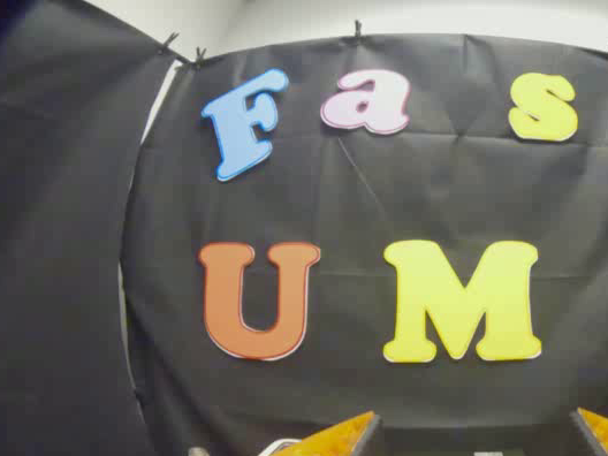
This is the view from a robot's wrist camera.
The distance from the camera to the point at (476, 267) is 734 mm.
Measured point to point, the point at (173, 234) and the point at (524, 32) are 1252 mm apart.
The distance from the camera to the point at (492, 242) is 741 mm.
